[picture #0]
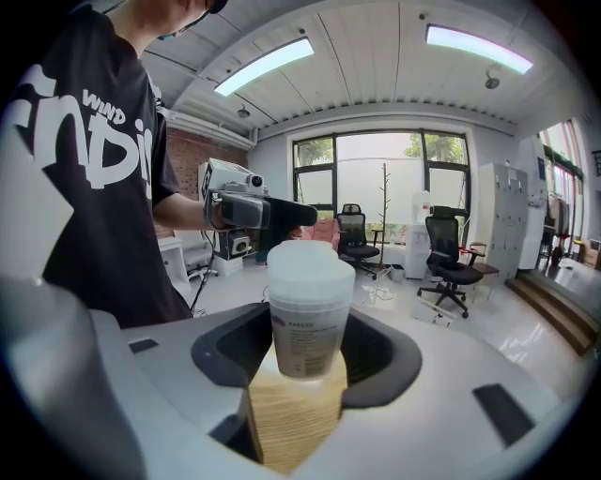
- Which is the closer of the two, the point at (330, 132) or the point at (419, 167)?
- The point at (419, 167)
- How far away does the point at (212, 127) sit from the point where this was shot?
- 1.87 meters
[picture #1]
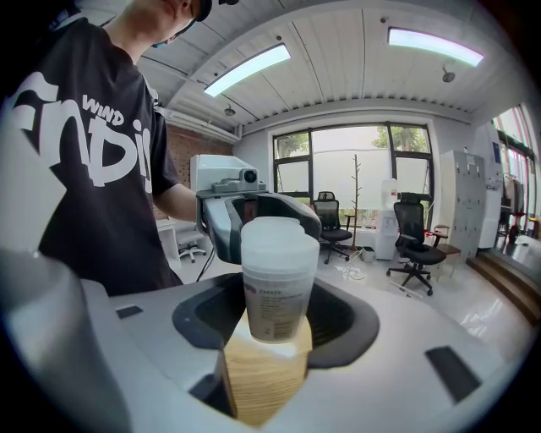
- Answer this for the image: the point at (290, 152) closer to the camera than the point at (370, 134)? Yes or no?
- No
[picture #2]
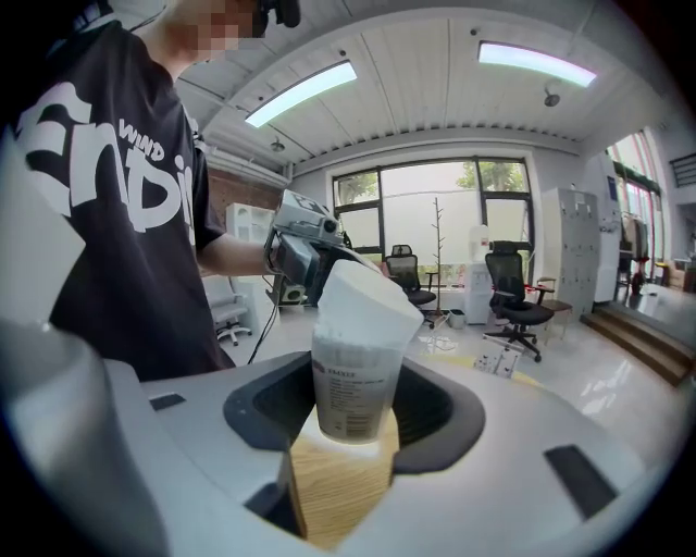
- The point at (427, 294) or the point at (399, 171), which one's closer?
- The point at (427, 294)
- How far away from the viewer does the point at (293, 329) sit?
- 2.32 meters
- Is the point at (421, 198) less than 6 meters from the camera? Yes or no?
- Yes
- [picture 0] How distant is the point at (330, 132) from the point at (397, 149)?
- 1.38 meters
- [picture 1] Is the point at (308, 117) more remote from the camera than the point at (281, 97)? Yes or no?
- Yes
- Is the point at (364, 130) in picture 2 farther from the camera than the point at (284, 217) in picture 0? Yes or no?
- Yes
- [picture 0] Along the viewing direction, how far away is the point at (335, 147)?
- 2.59 meters
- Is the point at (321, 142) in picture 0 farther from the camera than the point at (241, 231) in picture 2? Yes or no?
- Yes
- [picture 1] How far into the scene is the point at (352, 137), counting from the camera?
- 2.24 meters
